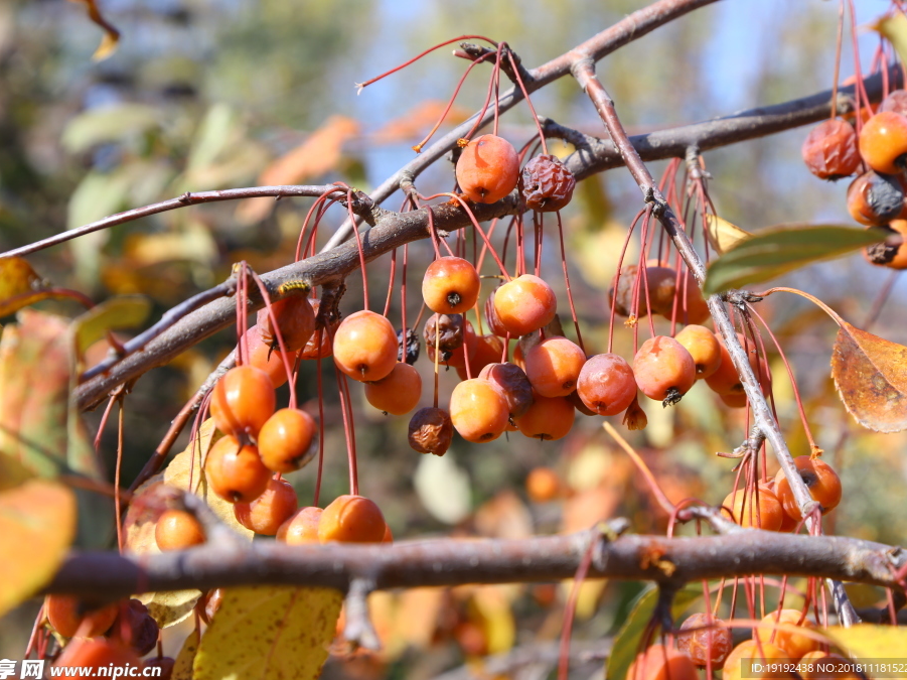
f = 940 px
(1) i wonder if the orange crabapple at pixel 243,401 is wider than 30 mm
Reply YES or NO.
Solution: NO
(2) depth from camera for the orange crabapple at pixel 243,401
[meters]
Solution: 0.173 m
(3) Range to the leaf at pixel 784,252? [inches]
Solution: 6.0 in
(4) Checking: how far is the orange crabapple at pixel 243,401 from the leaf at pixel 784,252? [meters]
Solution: 0.099 m
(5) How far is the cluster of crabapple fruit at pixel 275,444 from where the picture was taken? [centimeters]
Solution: 17.1 cm
